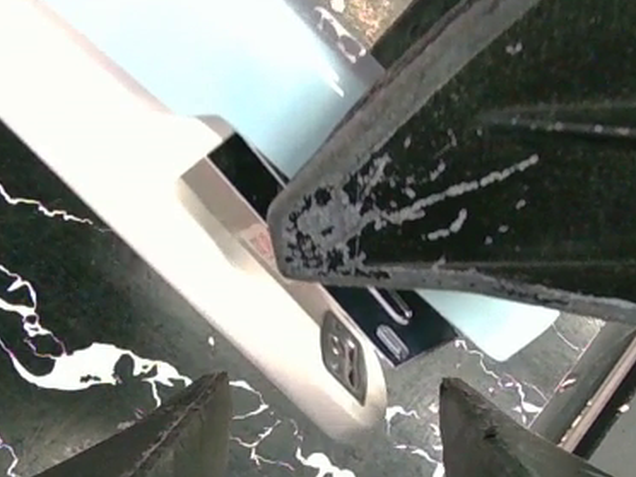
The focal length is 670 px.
Need depth of the spot at (611, 19) from the camera. In centimeters, please.
6.9 centimeters
Compute the depth difference, the spot at (14, 424) minus the spot at (16, 33). In centimeters, please.
12.4 centimeters
Depth reading at the spot at (48, 248)? In centimeters, please.
21.8 centimeters
camera distance: the spot at (281, 332) less than the spot at (28, 236)?
Yes
Give me the range from the camera to the spot at (202, 423). In centimeters, please.
12.3 centimeters
